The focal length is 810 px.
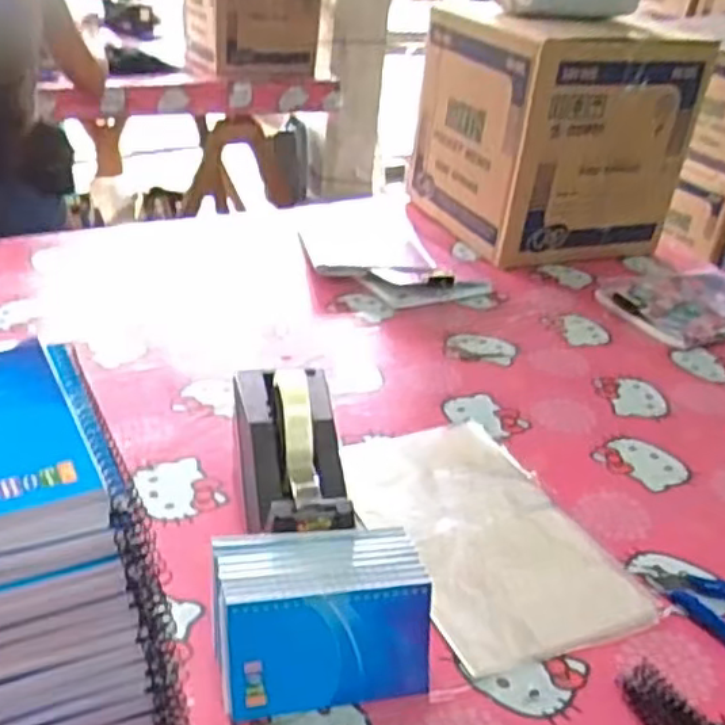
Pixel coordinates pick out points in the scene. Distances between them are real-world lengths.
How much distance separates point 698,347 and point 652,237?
0.29 m

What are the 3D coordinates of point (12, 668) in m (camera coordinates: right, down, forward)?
(-0.157, 0.137, 0.345)

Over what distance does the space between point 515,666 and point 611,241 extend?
81.3cm

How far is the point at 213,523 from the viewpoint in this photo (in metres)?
0.65

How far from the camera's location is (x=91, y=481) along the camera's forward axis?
322 mm

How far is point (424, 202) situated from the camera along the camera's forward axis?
1.32 metres

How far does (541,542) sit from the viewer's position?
26.10 inches

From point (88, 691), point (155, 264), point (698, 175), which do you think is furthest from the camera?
point (698, 175)

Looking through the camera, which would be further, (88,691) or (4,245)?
(4,245)

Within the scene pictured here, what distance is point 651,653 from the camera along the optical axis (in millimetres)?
573

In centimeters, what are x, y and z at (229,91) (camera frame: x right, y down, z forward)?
(-33.2, -66.8, 204.6)

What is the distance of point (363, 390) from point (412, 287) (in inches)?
9.39

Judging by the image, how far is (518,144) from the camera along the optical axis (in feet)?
3.56

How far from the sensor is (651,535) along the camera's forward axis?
2.248 feet

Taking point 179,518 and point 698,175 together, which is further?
point 698,175

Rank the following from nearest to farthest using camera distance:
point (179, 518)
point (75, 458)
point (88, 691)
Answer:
point (75, 458) < point (88, 691) < point (179, 518)

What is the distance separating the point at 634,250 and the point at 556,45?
1.156ft

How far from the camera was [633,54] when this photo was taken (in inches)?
42.84

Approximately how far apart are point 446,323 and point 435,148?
38.7 cm

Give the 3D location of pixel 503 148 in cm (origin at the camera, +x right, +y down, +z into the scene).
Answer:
(18.5, -28.2, 111.6)

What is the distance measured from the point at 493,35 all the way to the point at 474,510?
0.70 metres

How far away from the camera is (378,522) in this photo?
671mm

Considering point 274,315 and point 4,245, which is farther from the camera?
point 4,245
